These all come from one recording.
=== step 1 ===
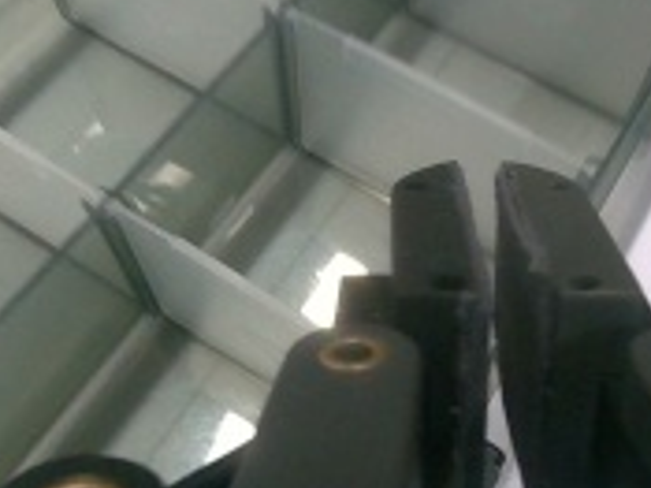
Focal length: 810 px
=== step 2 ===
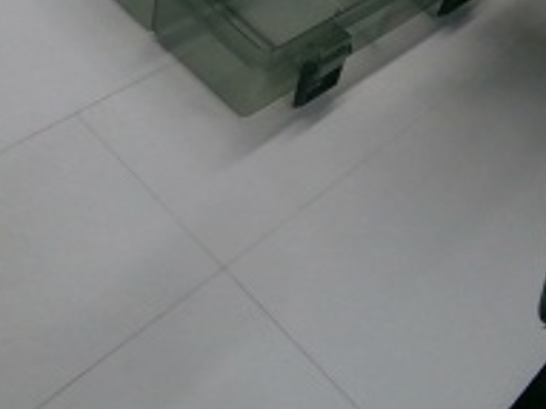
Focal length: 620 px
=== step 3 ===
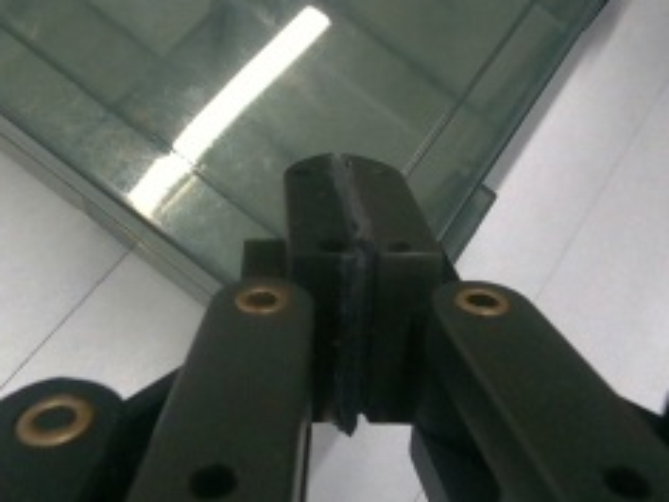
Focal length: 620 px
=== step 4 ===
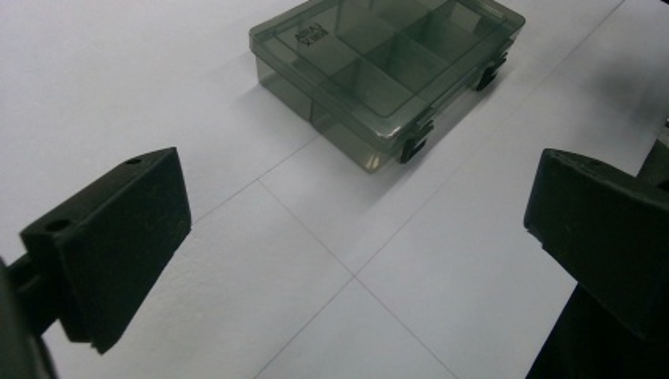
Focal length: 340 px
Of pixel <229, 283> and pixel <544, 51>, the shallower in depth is pixel <229, 283>.
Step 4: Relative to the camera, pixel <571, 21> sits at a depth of 39 cm.
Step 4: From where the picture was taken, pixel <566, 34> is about 38 cm away.
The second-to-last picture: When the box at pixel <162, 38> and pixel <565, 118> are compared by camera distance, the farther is pixel <565, 118>.
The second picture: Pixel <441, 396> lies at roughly 23 cm from the camera.
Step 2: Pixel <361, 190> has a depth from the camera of 27 cm.
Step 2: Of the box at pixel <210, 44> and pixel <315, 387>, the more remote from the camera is the box at pixel <210, 44>.
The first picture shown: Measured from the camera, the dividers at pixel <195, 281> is 13 cm away.
